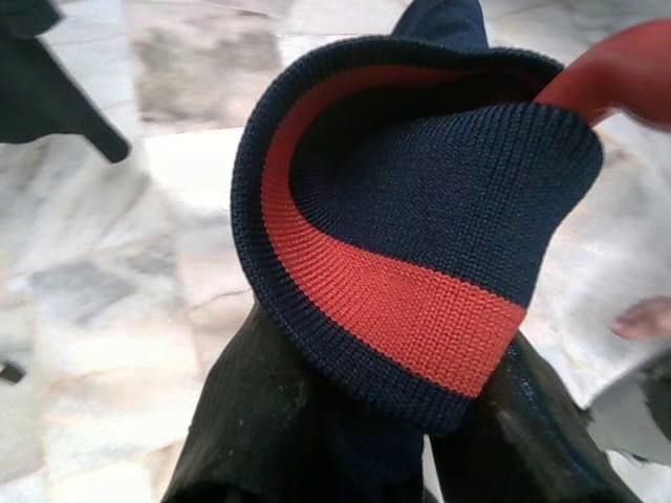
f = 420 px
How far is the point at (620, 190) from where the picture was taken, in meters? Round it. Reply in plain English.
The camera is 0.80 meters from the point at (620, 190).
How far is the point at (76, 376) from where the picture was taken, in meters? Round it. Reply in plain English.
The camera is 0.68 meters from the point at (76, 376).
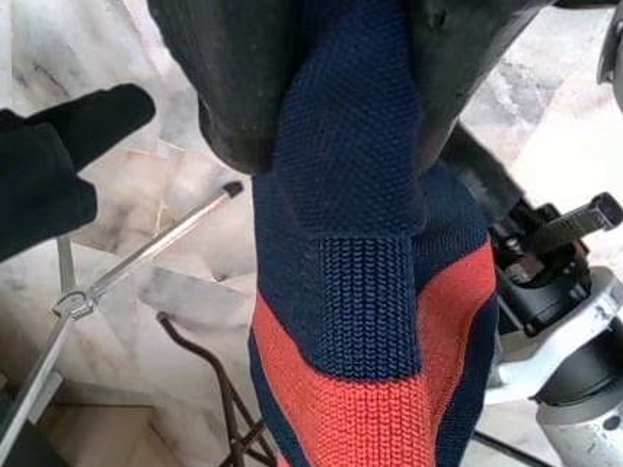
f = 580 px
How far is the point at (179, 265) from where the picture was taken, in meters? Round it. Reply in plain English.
The camera is 1.22 meters from the point at (179, 265).
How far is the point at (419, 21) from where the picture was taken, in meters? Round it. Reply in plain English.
The camera is 0.06 meters from the point at (419, 21).
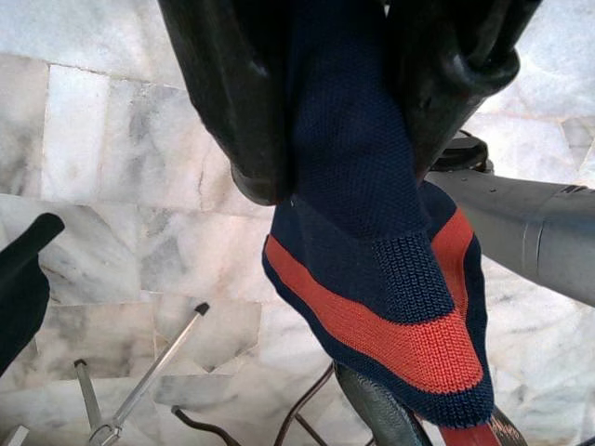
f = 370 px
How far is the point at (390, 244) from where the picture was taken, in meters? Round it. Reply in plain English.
The camera is 0.07 meters from the point at (390, 244).
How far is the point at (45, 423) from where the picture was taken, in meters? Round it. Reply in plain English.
The camera is 1.14 meters from the point at (45, 423).
